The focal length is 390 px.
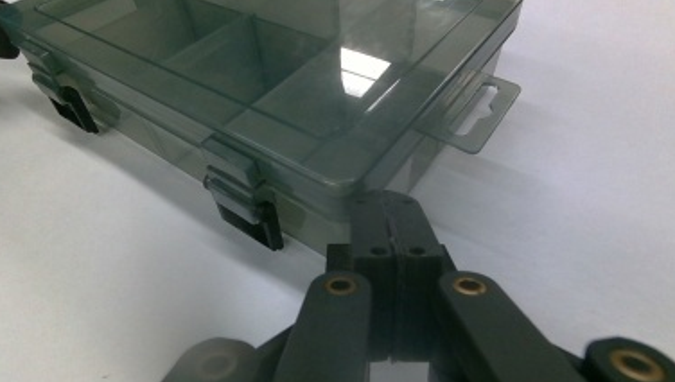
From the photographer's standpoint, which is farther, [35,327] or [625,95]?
[625,95]

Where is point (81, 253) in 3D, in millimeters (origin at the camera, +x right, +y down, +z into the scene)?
(-96, 24, 147)

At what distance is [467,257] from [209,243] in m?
0.095

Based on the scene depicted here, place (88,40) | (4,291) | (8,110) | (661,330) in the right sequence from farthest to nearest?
(8,110) → (88,40) → (4,291) → (661,330)

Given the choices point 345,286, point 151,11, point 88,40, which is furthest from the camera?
point 151,11

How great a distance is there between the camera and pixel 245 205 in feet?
0.405

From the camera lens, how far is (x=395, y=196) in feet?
0.329

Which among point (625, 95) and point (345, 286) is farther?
point (625, 95)

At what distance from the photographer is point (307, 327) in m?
0.060

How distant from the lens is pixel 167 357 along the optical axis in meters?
0.120

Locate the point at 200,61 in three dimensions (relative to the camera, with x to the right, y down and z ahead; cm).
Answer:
(-5.2, -4.9, 15.1)

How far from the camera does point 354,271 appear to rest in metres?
0.077

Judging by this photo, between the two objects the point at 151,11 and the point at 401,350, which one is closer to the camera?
the point at 401,350

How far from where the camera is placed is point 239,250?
144mm

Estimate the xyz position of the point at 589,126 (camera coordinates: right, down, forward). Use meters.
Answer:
(0.117, -0.030, 0.178)

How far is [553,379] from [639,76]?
21.6 cm

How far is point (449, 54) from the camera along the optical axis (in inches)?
5.57

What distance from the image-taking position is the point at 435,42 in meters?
0.149

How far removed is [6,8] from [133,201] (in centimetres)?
11.5

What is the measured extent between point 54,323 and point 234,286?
0.059 meters

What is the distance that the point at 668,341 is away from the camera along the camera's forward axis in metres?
0.113

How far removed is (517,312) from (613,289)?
9.1 cm

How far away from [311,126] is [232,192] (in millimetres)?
33
